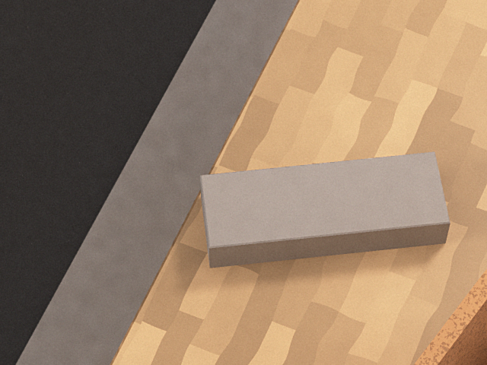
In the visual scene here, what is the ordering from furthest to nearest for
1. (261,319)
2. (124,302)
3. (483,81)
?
(124,302) > (483,81) > (261,319)

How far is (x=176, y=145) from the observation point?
2145mm

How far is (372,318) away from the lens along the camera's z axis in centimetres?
108.0

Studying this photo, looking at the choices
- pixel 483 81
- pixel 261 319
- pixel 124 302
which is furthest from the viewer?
pixel 124 302

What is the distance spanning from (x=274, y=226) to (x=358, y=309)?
81 millimetres

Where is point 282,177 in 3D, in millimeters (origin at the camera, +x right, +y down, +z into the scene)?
(27, -3, 1102)

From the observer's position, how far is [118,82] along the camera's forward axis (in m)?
1.970

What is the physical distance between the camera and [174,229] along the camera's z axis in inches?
81.79

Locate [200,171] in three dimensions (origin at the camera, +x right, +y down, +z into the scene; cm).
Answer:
(-5.8, -1.5, 212.4)

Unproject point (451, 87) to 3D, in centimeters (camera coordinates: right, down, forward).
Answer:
(15.6, -7.2, 117.9)

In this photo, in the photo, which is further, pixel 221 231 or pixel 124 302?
pixel 124 302

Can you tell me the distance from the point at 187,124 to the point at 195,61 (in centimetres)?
10.7

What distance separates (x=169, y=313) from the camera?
42.59 inches

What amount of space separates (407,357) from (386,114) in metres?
0.197

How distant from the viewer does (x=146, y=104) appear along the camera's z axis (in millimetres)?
2123

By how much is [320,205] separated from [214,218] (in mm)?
74

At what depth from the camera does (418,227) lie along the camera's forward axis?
1085 mm

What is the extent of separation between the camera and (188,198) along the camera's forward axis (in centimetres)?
210.2

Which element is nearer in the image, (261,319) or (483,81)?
(261,319)

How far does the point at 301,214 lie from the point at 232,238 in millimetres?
51

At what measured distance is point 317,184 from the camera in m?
1.100

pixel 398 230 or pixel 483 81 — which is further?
pixel 483 81

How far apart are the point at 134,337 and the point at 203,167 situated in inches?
41.81
